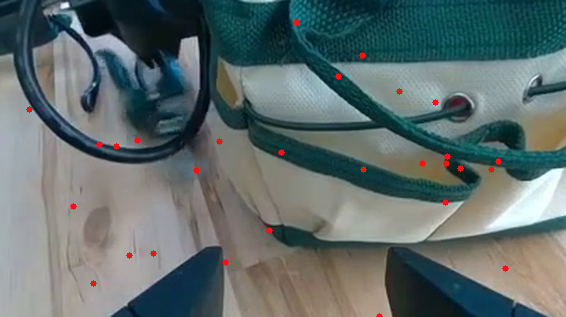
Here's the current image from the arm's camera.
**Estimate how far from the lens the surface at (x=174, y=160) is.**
299 millimetres

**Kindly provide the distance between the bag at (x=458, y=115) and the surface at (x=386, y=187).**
35 millimetres

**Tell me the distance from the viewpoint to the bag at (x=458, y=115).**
153 millimetres

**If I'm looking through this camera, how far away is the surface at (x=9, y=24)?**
251 millimetres

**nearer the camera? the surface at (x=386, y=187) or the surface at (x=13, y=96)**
the surface at (x=386, y=187)

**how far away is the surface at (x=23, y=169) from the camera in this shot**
305 millimetres

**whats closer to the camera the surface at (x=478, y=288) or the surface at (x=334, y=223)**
the surface at (x=478, y=288)

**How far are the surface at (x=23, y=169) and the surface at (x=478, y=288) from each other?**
308 millimetres

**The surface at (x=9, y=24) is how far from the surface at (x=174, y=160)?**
120 millimetres

